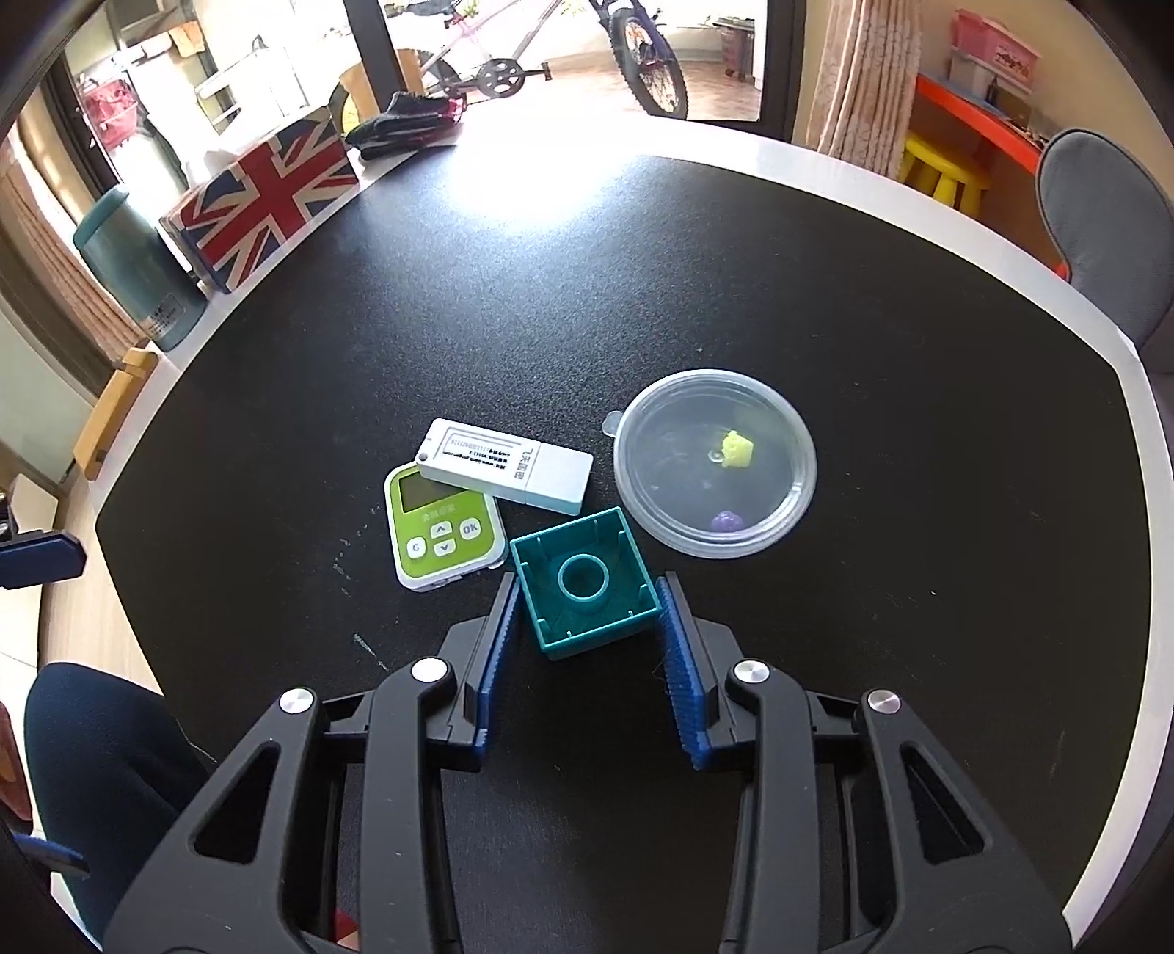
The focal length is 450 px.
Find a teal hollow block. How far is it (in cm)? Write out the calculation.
Location: (584, 584)
Endpoints: (565, 523), (603, 643)
Size in pixels = √((603 − 565)² + (643 − 523)²) = 126 px
Actual size ≈ 3.3 cm
Distance = focal length × actual size ÷ size in pixels = 450 × 3.3 ÷ 126 = 11.8 cm
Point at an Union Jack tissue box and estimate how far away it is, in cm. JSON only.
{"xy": [265, 199], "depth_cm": 24.7}
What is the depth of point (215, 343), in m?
0.23
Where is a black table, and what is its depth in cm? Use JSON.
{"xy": [916, 661], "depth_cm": 10.9}
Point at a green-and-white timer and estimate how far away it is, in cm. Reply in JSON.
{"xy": [441, 533], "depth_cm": 14.0}
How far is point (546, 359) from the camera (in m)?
0.18
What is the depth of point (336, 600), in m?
0.14
